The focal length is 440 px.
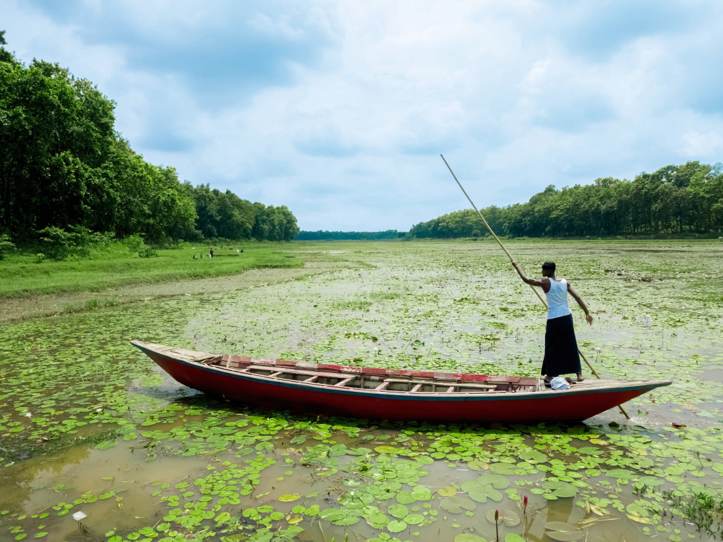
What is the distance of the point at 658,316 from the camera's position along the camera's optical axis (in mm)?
13250

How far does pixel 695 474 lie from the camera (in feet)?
16.1

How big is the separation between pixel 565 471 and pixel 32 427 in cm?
726

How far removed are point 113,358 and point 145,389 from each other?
2542 millimetres

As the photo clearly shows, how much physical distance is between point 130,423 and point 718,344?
12.0 metres

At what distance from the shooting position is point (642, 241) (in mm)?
71603

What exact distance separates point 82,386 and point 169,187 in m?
56.9

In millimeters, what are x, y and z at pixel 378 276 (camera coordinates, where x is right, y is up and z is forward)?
(1125, -354, 29020)

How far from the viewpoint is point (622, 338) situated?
433 inches

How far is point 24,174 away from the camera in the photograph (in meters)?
27.5

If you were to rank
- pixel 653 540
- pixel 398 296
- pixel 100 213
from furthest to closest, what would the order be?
1. pixel 100 213
2. pixel 398 296
3. pixel 653 540

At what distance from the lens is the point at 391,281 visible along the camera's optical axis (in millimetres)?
25350

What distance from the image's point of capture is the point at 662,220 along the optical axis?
72681mm

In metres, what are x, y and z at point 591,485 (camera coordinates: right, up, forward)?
(2.46, -2.30, 4.75)

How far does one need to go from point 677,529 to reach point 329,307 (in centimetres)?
1313

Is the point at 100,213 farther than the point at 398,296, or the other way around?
the point at 100,213

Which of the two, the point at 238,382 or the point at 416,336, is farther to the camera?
the point at 416,336

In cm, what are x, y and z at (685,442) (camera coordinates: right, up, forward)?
(412, -218, 564)

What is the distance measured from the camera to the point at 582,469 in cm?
506

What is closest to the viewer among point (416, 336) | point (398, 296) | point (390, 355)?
point (390, 355)

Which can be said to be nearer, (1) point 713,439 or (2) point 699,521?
(2) point 699,521

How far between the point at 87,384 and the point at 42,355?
302 cm

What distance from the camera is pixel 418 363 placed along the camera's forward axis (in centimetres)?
916
